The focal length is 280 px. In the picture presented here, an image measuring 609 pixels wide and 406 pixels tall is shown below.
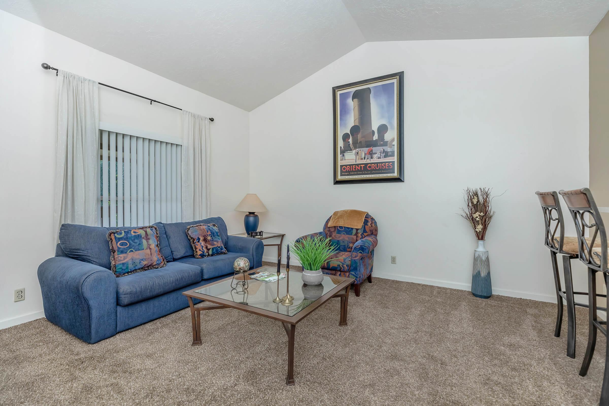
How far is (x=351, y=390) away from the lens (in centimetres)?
161

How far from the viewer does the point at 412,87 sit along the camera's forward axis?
371 centimetres

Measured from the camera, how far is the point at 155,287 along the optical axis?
2467 mm

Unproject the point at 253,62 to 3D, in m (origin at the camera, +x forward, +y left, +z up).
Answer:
(3.79, 0.68, 1.88)

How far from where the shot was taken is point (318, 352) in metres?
2.01

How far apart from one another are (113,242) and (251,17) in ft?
8.75

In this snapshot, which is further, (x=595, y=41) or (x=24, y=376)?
(x=595, y=41)

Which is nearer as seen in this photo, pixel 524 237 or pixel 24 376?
pixel 24 376

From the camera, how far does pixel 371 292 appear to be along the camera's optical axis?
334 cm

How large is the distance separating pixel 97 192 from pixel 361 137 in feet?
10.7

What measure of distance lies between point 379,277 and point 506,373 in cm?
222

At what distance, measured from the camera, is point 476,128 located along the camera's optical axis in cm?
336

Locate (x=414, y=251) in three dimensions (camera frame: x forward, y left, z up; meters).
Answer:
(3.75, -1.45, -0.64)

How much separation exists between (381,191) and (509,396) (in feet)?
8.84

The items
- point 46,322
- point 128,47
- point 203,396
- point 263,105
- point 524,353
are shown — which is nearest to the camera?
point 203,396

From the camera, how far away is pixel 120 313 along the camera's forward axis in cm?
227

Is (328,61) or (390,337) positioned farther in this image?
(328,61)

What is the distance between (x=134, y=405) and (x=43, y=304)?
1882mm

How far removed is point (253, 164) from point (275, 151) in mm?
527

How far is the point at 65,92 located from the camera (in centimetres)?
275

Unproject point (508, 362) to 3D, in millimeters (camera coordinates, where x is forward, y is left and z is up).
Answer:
(1891, -1355, -1058)

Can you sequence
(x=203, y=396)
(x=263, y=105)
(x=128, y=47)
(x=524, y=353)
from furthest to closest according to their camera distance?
1. (x=263, y=105)
2. (x=128, y=47)
3. (x=524, y=353)
4. (x=203, y=396)

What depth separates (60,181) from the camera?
2686mm
